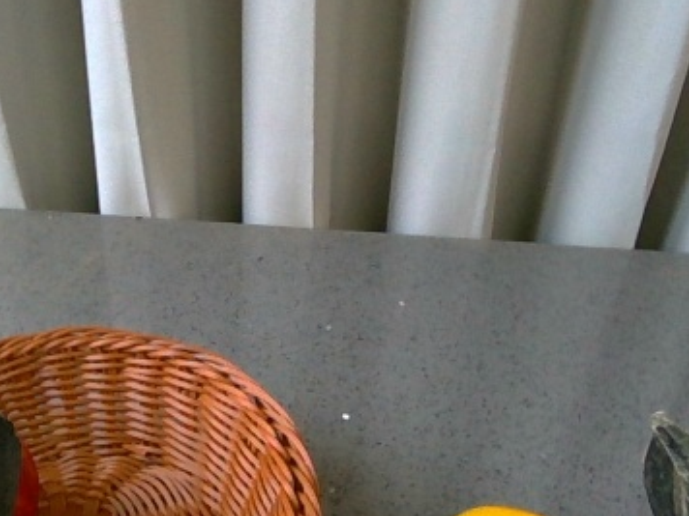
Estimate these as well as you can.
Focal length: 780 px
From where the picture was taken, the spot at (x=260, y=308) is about 22 in away.
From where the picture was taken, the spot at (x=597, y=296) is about 24 in away.
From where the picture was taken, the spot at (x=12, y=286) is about 22 in away.
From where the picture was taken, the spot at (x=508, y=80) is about 24 in away.
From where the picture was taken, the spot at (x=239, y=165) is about 27 in away.
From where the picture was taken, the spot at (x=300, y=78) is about 24 in away.
